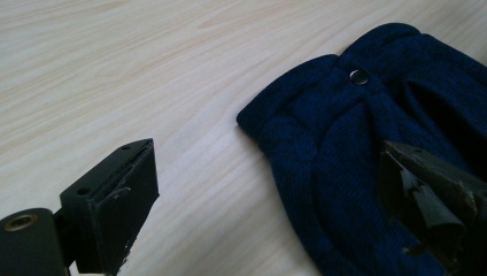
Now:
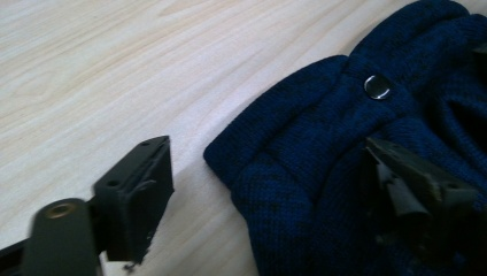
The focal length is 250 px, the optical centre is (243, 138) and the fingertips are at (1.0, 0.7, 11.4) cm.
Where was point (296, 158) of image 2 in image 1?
[304, 113]
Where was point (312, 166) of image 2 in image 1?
[315, 118]
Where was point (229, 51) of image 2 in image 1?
[251, 53]
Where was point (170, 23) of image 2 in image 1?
[207, 33]
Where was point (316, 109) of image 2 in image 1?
[316, 86]
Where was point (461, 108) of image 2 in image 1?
[416, 86]
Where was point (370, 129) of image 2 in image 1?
[354, 101]
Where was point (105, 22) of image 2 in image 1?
[159, 30]
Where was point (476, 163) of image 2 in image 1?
[425, 125]
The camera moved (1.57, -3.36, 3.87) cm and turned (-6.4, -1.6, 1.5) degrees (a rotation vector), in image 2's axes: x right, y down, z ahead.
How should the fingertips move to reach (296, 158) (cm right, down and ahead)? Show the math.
In image 1: (304, 113)
Lens distortion: small
Without the rotation = (304, 113) rotated by (6.4, 1.6, -1.5) degrees = (312, 82)
Disparity in y = 82 - 158 = -76 px
Pixels from centre = 82 - 138 = -56 px
Depth = (focal length · move down - pixels from centre · move ahead) / disparity = (250 · (-3.36) - (-56) · 3.87) / (-76) = (-840 - (-216.72)) / (-76) = -623.28 / (-76) = 8.2 cm
Right of the camera = (x - centre x) · depth / focal length = (296 - 243) · 8.2 / 250 = 1.7 cm
Down from the camera = (y - centre y) · depth / focal length = (158 - 138) · 8.2 / 250 = 0.7 cm
From the fingertips = (right, down, depth) - fingertips = (1.7, 0.7, 8.2) - (1.0, 0.7, 11.4) = (0.7, 0.0, -3.2) cm
Would closing now pinch that exact spot? maybe
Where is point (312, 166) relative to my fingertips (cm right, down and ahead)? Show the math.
In image 1: (315, 118)
Lens distortion: small
Without the rotation = (315, 118) rotated by (6.4, 1.6, -1.5) degrees = (323, 87)
Disparity in y = 87 - 166 = -79 px
Pixels from centre = 87 - 138 = -51 px
Depth = (focal length · move down - pixels from centre · move ahead) / disparity = (250 · (-3.36) - (-51) · 3.87) / (-79) = (-840 - (-197.37)) / (-79) = -642.63 / (-79) = 8.1 cm
Right of the camera = (x - centre x) · depth / focal length = (312 - 243) · 8.1 / 250 = 2.2 cm
Down from the camera = (y - centre y) · depth / focal length = (166 - 138) · 8.1 / 250 = 0.9 cm
From the fingertips = (right, down, depth) - fingertips = (2.2, 0.9, 8.1) - (1.0, 0.7, 11.4) = (1.2, 0.2, -3.3) cm
Would closing now pinch that exact spot? maybe
